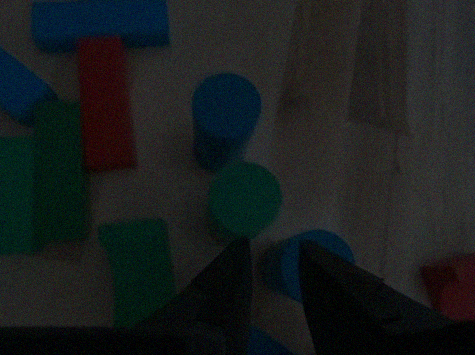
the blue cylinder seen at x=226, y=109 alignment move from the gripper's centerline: left 1.9 centimeters, then up 3.6 centimeters
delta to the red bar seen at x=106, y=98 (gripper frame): left 8.7 centimeters, then up 3.6 centimeters, then forward 10.0 centimeters
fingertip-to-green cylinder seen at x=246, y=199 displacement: left 1.1 centimeters, then up 0.3 centimeters, then forward 3.7 centimeters
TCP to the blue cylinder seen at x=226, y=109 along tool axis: 5.5 centimeters
